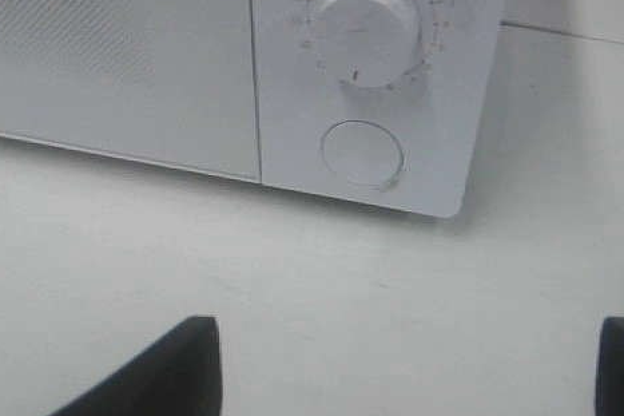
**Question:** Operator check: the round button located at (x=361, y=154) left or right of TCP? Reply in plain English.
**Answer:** Relative to the gripper, the round button located at (x=361, y=154) is on the left.

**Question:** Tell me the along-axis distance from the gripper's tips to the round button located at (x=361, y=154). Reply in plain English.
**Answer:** Ignoring sideways offset, the round button located at (x=361, y=154) is ahead of the fingertips along the tool axis by 174 mm.

